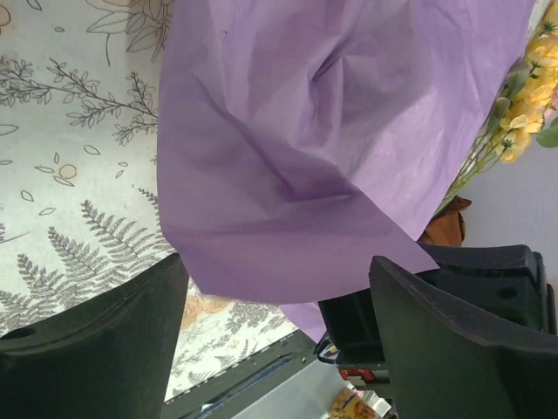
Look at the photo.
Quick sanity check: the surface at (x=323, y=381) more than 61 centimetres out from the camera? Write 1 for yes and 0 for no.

1

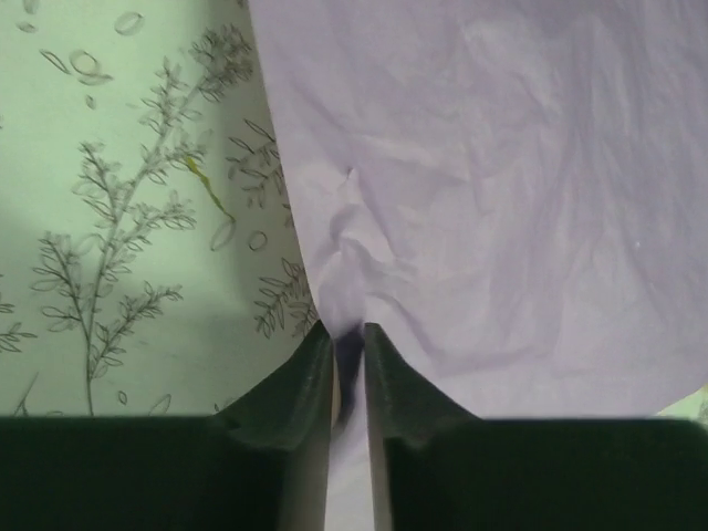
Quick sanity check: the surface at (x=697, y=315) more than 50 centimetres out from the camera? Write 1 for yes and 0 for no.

0

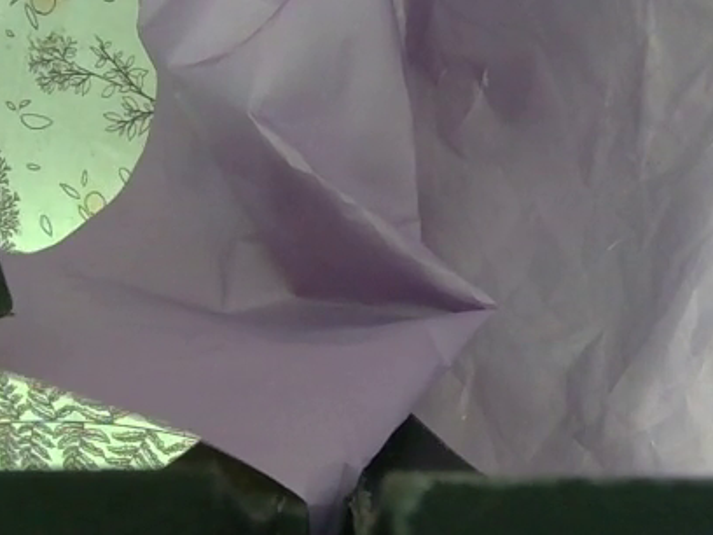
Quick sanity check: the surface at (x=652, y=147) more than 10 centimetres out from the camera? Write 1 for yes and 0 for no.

1

